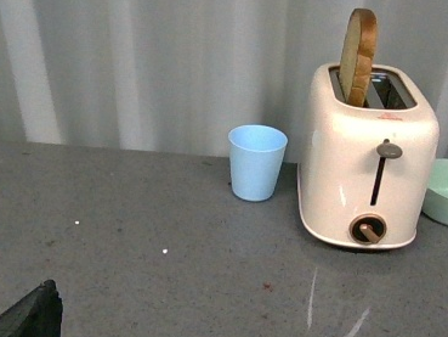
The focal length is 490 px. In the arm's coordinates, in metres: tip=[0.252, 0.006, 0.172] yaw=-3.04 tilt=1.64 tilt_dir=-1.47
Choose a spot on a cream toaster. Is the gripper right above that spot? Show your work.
Cream toaster: pixel (368, 153)
Where the gripper would land: below the picture
Offset right in the picture ≈ 0.148 m
Offset up in the picture ≈ 0.376 m
Picture right, in the arm's axes = (cos(yaw), sin(yaw)) = (cos(-3.04), sin(-3.04)) = (-0.995, -0.101)
Picture up, in the arm's axes = (-sin(yaw), cos(yaw)) = (0.101, -0.995)
Move = offset right × picture right + offset up × picture up = 0.148 × (-0.995, -0.101) + 0.376 × (0.101, -0.995) = (-0.109, -0.389) m
Goal = tip + move = (0.252, 0.006) + (-0.109, -0.389) = (0.143, -0.383) m
Distance to move = √((-0.109)² + (-0.389)²) = 0.404 m
Lined up (within 0.02 m)? 0.404 ≥ 0.02, so no
